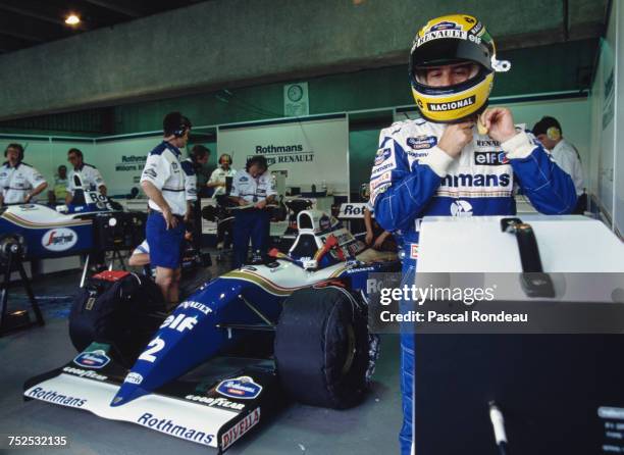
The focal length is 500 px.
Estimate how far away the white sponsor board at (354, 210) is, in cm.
641.4
